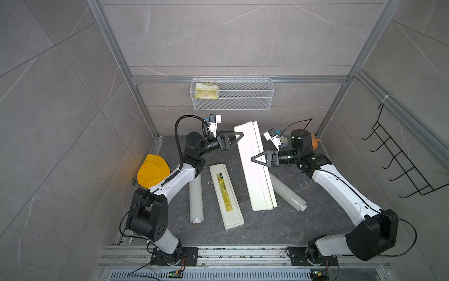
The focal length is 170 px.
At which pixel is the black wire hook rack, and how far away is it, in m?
(423, 188), 0.588 m
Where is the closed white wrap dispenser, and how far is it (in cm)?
(232, 216), 79.2 cm
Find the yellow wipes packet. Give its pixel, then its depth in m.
(203, 91), 0.886 m
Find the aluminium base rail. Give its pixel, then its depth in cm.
(120, 263), 73.7 cm
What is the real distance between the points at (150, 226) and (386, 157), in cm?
96.1
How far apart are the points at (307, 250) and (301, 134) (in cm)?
46.9
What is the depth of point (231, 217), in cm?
78.9
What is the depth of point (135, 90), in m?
0.966
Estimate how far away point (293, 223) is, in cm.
84.6
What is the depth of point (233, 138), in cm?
75.5
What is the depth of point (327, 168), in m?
0.534
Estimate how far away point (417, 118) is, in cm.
62.0
